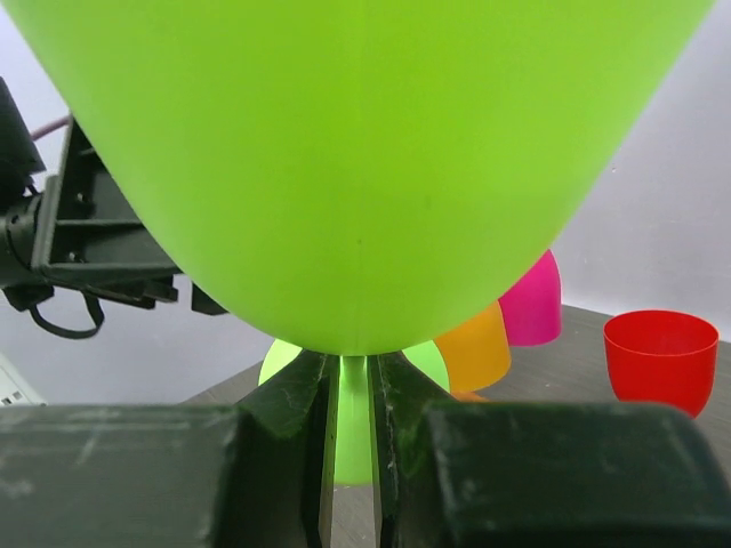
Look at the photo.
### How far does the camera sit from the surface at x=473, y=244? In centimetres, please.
Depth: 7.2 cm.

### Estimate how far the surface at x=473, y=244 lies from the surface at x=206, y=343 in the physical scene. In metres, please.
About 0.872 m.

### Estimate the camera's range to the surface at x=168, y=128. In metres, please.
About 0.057 m from the camera.

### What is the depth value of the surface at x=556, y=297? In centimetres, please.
About 40.5 cm from the camera.

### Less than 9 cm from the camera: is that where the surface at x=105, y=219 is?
no

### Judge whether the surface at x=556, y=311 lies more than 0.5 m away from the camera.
no

